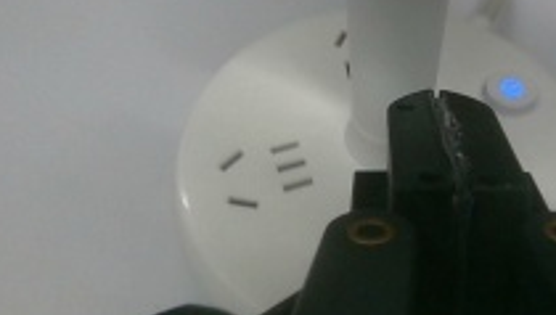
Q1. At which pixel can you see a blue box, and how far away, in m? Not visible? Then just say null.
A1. null

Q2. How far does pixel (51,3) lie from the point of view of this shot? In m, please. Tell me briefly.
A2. 0.254 m or so.

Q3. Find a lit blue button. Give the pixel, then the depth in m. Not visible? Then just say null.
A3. (507,88), 0.162 m

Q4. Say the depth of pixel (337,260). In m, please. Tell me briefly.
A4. About 0.068 m.

